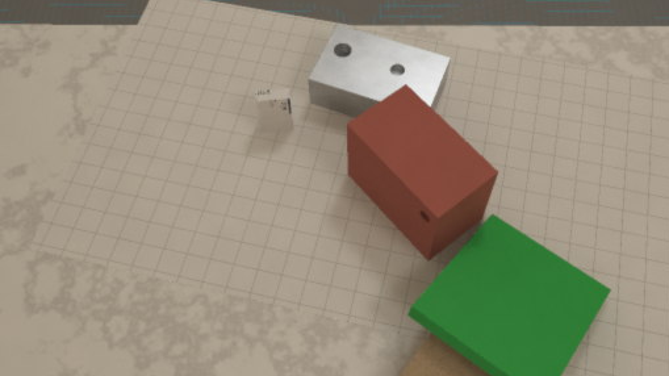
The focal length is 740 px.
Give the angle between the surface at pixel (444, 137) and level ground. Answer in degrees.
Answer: 0
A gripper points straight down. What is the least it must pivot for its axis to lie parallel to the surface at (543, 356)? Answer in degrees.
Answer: 69
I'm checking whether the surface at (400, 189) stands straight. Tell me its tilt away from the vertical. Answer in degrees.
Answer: 1
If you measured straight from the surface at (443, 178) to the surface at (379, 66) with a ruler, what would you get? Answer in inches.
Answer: 7
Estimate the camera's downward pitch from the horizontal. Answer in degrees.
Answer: 62
